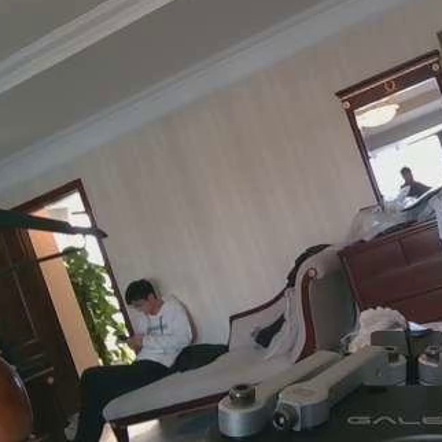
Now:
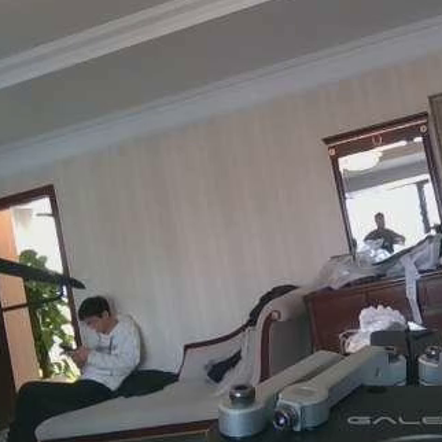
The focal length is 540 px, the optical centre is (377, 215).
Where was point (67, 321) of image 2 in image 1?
[117, 310]
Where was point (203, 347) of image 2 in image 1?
[248, 316]
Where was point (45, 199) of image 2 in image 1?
[76, 194]
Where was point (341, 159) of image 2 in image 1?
[357, 113]
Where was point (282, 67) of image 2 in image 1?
[284, 26]
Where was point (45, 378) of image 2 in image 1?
[105, 365]
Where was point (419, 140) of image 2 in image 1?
[433, 81]
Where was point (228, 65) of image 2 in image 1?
[230, 31]
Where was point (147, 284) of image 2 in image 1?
[185, 263]
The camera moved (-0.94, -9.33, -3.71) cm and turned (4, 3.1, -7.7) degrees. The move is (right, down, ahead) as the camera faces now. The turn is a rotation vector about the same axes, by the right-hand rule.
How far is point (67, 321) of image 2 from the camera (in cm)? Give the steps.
Match in image 1: (117, 310)
Lens distortion: small
Without the rotation = (117, 310) rotated by (-4, -3.1, 7.7) degrees = (63, 313)
Shift in y = 313 - 321 = -8 px, too small to triangulate
Depth by eye ≈ 476.3 cm
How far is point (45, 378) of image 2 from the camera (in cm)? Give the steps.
Match in image 1: (105, 365)
Lens distortion: small
Without the rotation = (105, 365) rotated by (-4, -3.1, 7.7) degrees = (40, 370)
Shift in y = 370 - 378 = -8 px, too small to triangulate
Depth by eye ≈ 504.8 cm
